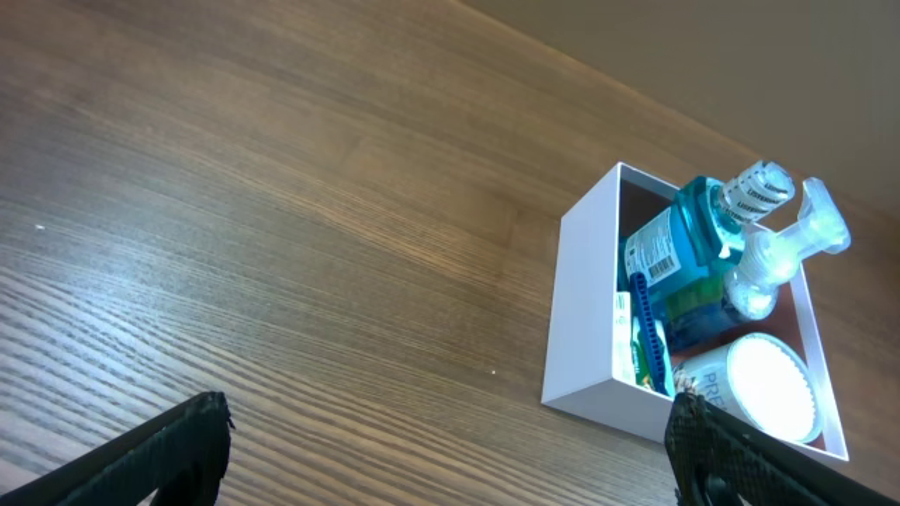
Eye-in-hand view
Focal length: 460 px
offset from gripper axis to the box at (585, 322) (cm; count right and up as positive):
(9.9, -12.0)
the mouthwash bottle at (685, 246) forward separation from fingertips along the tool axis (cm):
24.0
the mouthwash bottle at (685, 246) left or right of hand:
right
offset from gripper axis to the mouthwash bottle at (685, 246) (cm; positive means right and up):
(17.7, -7.4)
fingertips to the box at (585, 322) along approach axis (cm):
20.8
